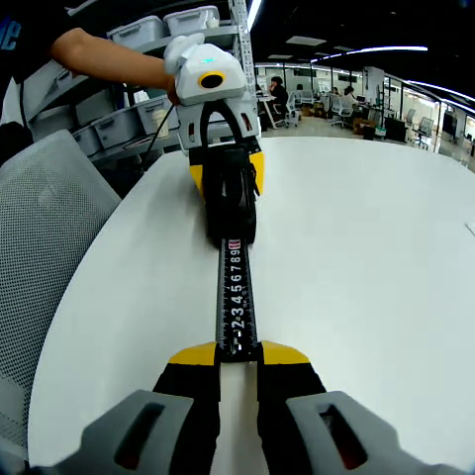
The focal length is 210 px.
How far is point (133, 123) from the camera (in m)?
1.087
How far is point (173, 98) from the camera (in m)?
0.205
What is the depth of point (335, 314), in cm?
13.7
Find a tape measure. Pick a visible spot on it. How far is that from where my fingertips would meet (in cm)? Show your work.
Where the fingertips would meet: pixel (247, 339), depth ~ 12.5 cm
Tape measure: pixel (236, 312), depth ~ 13.9 cm
Ahead = object depth - fingertip depth = 13.9 - 12.5 = 1.4 cm
Right of the fingertips ~ -0.8 cm
Down from the fingertips ~ -1.5 cm
Total distance = sqrt(ahead**2 + right**2 + down**2) = sqrt(1.4**2 + (-0.8)**2 + (-1.5)**2) = 2.2 cm
